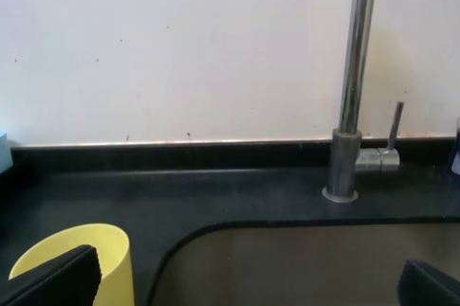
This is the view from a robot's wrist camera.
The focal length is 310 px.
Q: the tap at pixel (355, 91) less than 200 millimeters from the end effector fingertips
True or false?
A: False.
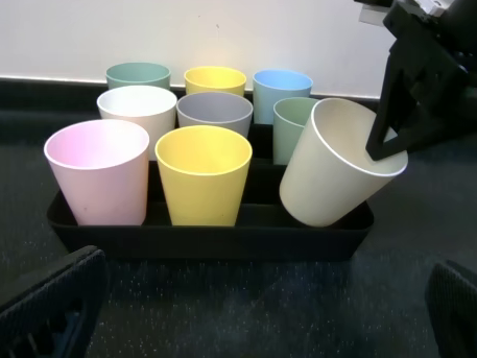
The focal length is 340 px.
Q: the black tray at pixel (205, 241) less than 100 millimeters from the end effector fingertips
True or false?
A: False.
